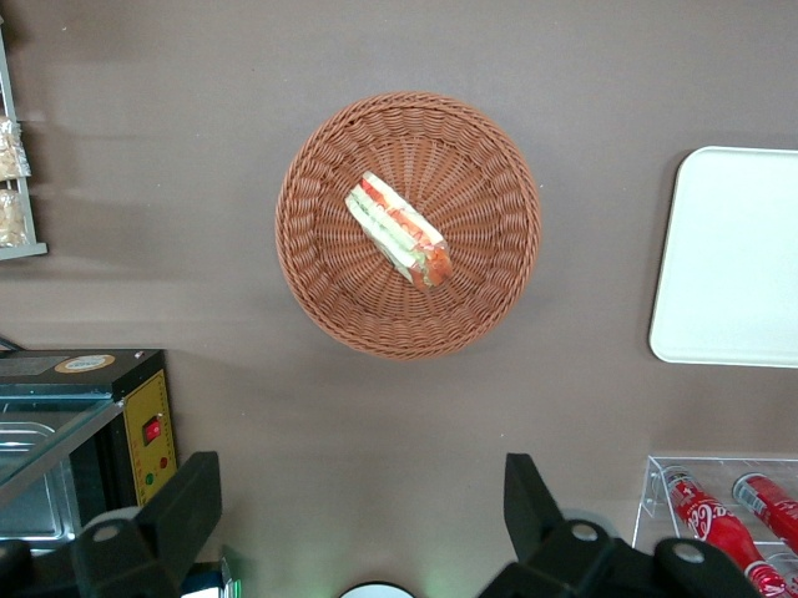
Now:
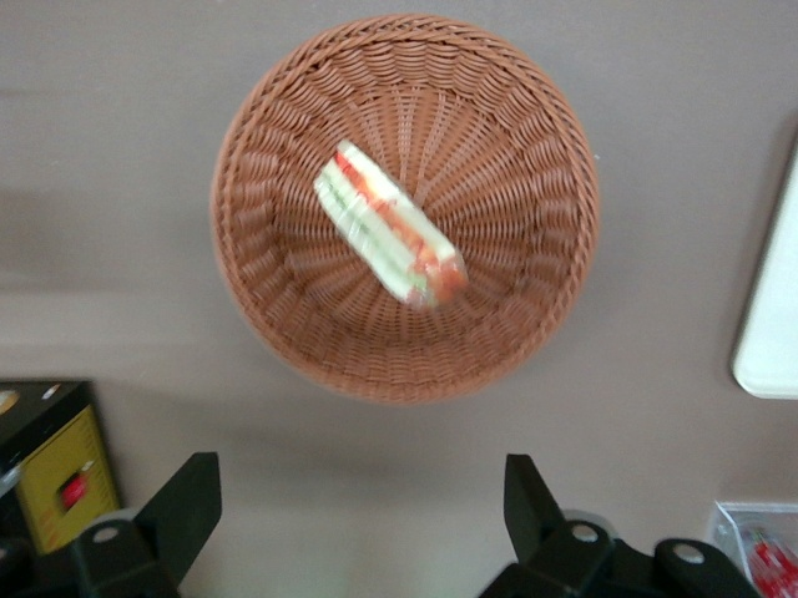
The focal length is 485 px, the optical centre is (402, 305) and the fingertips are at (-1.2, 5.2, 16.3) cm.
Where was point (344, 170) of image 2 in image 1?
[367, 190]
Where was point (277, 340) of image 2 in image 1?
[315, 310]
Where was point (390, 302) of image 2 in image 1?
[396, 288]
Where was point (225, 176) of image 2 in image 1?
[287, 192]
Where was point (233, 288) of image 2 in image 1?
[287, 270]
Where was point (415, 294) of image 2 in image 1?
[417, 265]
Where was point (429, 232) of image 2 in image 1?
[427, 226]
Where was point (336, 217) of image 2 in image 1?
[362, 220]
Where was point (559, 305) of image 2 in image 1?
[516, 287]
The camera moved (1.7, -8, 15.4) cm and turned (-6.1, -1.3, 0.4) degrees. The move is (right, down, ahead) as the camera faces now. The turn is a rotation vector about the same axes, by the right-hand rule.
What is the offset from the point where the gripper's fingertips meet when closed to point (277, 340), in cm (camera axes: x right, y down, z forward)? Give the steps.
Match in image 1: (315, 310)
Lens distortion: small
Corrected for the turn = (315, 310) rotated by (6.1, 1.3, -0.4) degrees = (326, 259)
Disparity in y = 259 - 340 = -81 px
Pixels from centre = 259 - 305 = -46 px
Depth = (focal length × move down - pixels from centre × move ahead) / disparity = (485 × (-8) - (-46) × 15.4) / (-81) = (-3880 - (-708.4)) / (-81) = -3171.6 / (-81) = 39.2 cm
Right of the camera = (x - centre x) × depth / focal length = (277 - 402) × 39.2 / 485 = -10.1 cm
Down from the camera = (y - centre y) × depth / focal length = (340 - 305) × 39.2 / 485 = 2.8 cm
Offset = (right, down, depth) - fingertips = (-10.1, 2.8, 39.2) - (-1.2, 5.2, 16.3) = (-8.9, -2.4, 22.9) cm
Between the fingers? no
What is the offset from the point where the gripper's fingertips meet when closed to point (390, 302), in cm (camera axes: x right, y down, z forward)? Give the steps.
Match in image 1: (396, 288)
Lens distortion: small
Corrected for the turn = (396, 288) rotated by (6.1, 1.3, -0.4) degrees = (407, 236)
Disparity in y = 236 - 302 = -66 px
Pixels from centre = 236 - 305 = -69 px
Depth = (focal length × move down - pixels from centre × move ahead) / disparity = (485 × (-8) - (-69) × 15.4) / (-66) = (-3880 - (-1062.6)) / (-66) = -2817.4 / (-66) = 42.7 cm
Right of the camera = (x - centre x) × depth / focal length = (390 - 402) × 42.7 / 485 = -1.1 cm
Down from the camera = (y - centre y) × depth / focal length = (302 - 305) × 42.7 / 485 = -0.3 cm
Offset = (right, down, depth) - fingertips = (-1.1, -0.3, 42.7) - (-1.2, 5.2, 16.3) = (0.1, -5.5, 26.4) cm
Between the fingers? no
